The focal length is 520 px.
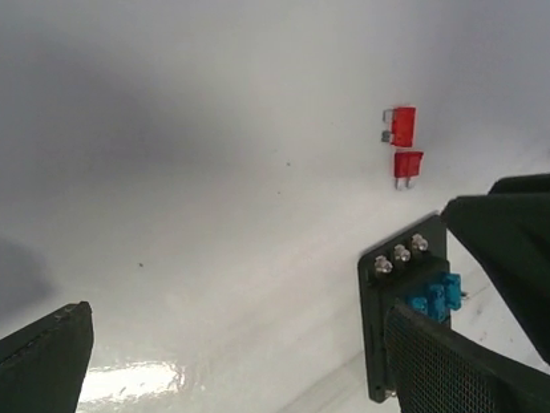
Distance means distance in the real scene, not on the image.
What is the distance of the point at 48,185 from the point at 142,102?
39 mm

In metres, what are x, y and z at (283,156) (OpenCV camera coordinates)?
(0.003, -0.020, 0.208)

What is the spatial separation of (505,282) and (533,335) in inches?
0.92

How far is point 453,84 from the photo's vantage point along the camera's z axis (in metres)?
0.282

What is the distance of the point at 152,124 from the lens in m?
0.167

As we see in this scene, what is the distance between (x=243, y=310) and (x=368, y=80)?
0.375 ft

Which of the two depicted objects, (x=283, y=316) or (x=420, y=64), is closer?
(x=283, y=316)

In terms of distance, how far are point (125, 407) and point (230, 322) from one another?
0.166 feet

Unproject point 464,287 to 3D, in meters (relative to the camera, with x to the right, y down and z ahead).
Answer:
(0.117, 0.051, 0.327)

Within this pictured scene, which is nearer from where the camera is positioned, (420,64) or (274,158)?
(274,158)

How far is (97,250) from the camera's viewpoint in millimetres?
160

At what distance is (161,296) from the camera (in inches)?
7.01

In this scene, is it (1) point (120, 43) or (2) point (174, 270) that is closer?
(1) point (120, 43)

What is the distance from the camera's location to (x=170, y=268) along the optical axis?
0.588 feet

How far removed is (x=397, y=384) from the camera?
0.138 m

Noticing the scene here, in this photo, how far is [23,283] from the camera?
0.145 meters

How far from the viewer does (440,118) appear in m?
0.279

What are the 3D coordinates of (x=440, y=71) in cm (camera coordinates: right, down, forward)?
(8.2, -6.7, 27.2)

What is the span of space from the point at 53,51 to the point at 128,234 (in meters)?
0.059

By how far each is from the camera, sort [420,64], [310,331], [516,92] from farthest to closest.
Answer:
1. [516,92]
2. [420,64]
3. [310,331]

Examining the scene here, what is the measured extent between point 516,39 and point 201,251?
242mm

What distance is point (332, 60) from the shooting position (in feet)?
0.719

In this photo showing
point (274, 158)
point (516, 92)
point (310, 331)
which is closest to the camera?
point (274, 158)
